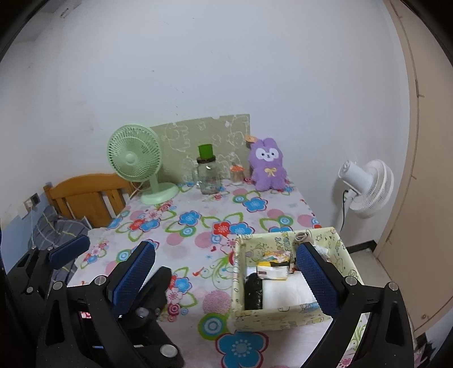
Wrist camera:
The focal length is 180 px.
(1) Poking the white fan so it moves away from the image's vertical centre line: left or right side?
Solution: left
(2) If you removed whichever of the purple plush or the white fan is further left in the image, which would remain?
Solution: the white fan
